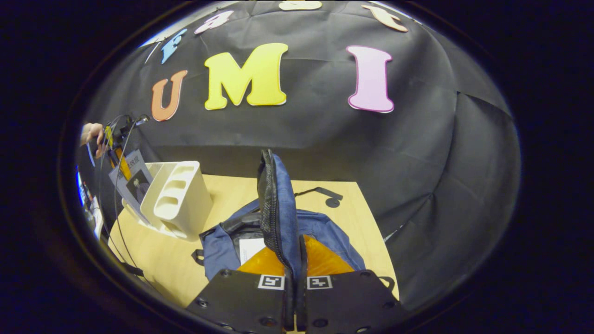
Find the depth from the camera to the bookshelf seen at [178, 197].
Approx. 13.4 in.
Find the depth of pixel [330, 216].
Approx. 19.6 in.
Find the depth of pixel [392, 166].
Approx. 22.8 in.
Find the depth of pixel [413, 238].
Approx. 25.6 in.
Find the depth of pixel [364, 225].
Approx. 17.9 in.
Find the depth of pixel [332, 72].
Approx. 15.2 in.
